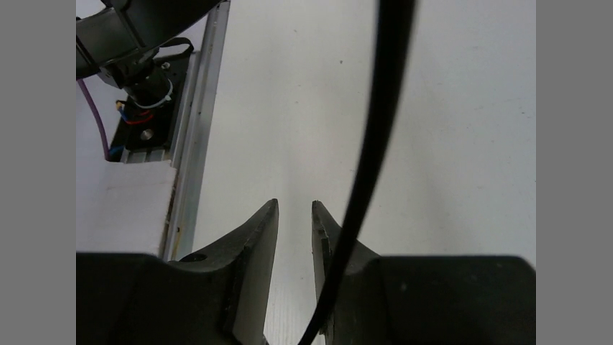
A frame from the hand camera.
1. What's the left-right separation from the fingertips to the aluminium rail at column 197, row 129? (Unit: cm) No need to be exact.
Left 16 centimetres.
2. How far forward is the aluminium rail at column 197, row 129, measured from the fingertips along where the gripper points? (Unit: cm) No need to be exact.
25 centimetres.
